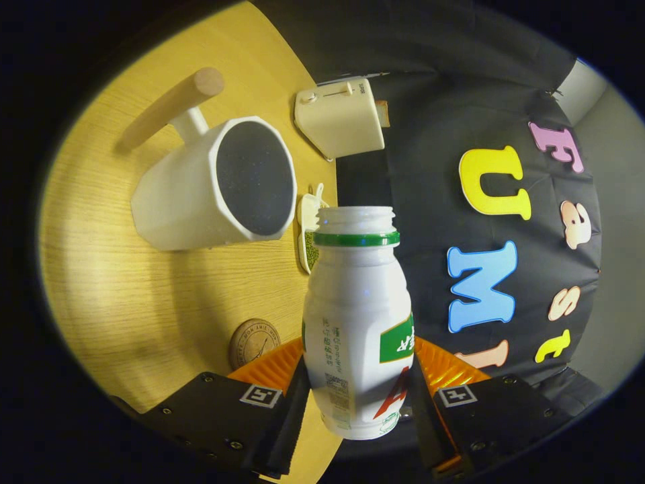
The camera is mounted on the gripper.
depth of the round brown coaster at (253,341): 200 millimetres
depth of the cream toaster-like box at (339,118): 330 millimetres
depth of the spot at (372,346): 78 millimetres
depth of the white faceted cup at (209,188): 83 millimetres
